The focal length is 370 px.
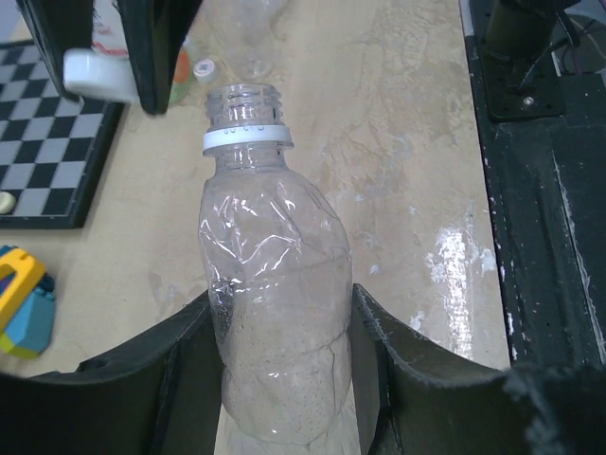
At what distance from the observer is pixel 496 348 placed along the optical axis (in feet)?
0.979

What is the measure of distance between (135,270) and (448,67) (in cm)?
41.5

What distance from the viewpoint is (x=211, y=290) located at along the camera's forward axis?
0.114m

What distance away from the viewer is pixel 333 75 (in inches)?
17.64

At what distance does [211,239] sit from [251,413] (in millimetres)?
53

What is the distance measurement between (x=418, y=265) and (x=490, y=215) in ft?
0.273

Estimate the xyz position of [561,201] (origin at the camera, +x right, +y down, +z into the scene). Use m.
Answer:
(0.230, -0.026, 0.332)

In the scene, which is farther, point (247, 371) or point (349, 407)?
point (349, 407)

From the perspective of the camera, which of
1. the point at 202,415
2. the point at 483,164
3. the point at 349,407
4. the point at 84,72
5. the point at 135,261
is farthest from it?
the point at 135,261

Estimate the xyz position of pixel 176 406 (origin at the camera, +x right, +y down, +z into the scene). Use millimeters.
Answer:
(-29, 39, 81)

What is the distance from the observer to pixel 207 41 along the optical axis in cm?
51.5

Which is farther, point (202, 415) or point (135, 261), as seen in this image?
point (135, 261)

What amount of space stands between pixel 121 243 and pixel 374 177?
0.282 meters

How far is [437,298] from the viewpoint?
323 mm

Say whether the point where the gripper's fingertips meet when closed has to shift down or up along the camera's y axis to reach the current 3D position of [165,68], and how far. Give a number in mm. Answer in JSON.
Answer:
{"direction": "up", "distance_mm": 91}

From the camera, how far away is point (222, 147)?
0.390 feet

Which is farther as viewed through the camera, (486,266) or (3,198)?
(3,198)

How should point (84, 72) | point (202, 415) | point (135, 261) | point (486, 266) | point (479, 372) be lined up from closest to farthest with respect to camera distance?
point (479, 372) < point (202, 415) < point (84, 72) < point (486, 266) < point (135, 261)

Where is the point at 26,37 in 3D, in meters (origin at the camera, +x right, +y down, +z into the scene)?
(-0.466, -0.318, 0.602)

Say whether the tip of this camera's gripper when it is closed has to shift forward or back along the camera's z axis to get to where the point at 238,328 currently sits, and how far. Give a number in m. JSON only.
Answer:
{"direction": "back", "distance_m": 0.041}

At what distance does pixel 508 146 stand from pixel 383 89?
152 millimetres

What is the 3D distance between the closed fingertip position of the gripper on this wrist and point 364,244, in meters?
0.215

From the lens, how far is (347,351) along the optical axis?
0.121 metres

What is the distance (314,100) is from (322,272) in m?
0.364

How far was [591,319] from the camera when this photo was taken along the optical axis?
288 mm

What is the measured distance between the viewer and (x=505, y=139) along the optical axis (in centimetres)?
36.9

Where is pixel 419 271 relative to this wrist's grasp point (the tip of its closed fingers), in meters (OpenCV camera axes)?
(0.109, 0.013, 0.186)
